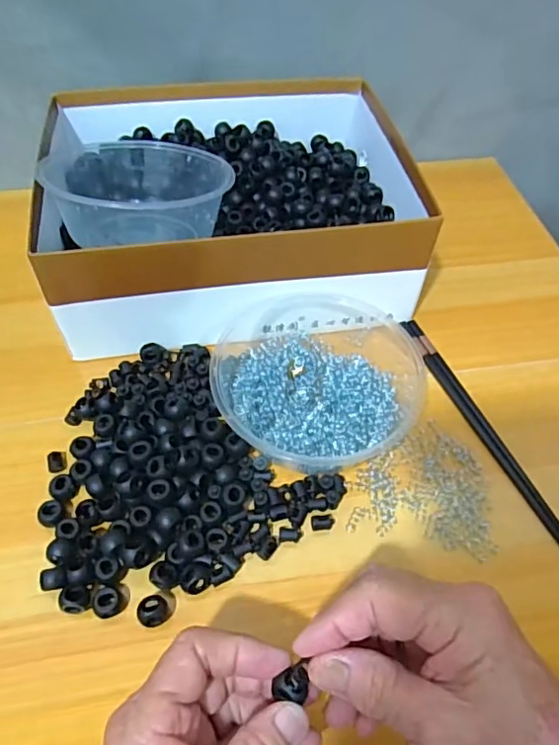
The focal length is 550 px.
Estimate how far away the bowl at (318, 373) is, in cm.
41.2
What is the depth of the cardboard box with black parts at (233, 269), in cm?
49.1
